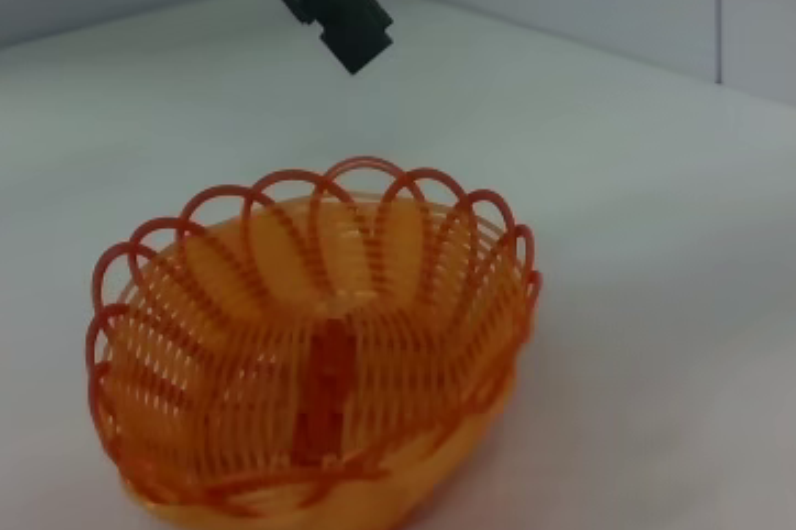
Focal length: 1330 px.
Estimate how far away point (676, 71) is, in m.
0.663
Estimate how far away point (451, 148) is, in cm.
60.5
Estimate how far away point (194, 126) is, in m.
0.680
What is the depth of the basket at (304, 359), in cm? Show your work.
Real size: about 12.5 cm
Edge pixels: (91, 401), (531, 323)
Size in pixels = sqrt((531 - 91)^2 + (401 - 323)^2) = 447 px
Distance from the camera = focal length * real size / size in pixels = 1330 * 12.5 / 447 = 37.2 cm
